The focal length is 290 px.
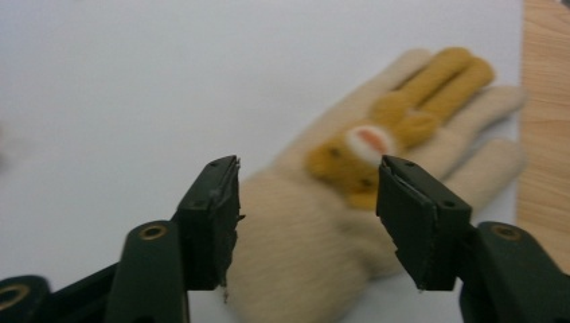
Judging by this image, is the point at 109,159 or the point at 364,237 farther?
the point at 109,159

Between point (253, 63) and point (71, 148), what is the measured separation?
5.07 inches

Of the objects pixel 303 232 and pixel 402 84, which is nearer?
pixel 303 232

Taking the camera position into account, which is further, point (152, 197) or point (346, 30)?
point (346, 30)

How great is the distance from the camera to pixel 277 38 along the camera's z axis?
22.2 cm

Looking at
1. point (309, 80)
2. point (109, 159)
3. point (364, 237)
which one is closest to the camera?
point (364, 237)

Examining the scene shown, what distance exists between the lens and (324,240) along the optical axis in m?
0.146

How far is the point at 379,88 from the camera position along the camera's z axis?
0.189 metres

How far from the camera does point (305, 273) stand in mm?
138

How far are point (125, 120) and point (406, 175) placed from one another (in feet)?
0.573

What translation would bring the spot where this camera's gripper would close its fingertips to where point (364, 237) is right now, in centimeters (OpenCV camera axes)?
(3.0, 3.0, 2.9)

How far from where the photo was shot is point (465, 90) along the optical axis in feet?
0.608

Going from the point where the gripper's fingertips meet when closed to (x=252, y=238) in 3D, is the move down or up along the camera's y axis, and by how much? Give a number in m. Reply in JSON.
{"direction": "down", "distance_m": 0.030}

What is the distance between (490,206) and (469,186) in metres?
0.020

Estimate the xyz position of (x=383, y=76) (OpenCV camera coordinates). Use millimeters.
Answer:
(67, -57, 196)

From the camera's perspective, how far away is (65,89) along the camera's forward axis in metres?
0.205

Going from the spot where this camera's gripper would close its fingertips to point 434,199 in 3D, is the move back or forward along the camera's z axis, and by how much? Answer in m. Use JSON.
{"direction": "back", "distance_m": 0.040}

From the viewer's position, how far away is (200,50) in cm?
21.9

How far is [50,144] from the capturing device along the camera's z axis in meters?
0.181

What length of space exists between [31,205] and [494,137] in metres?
0.274

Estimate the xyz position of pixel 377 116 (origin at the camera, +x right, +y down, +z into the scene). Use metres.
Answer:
(0.055, -0.027, 0.173)

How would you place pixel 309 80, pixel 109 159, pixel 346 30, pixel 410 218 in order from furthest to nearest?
pixel 346 30 → pixel 309 80 → pixel 109 159 → pixel 410 218

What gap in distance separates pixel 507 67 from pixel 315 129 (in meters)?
0.143

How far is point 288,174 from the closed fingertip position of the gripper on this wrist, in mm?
52

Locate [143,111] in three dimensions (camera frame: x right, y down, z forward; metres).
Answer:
(-0.093, -0.033, 0.192)

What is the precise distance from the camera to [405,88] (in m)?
0.187

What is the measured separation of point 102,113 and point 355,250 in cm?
17.9
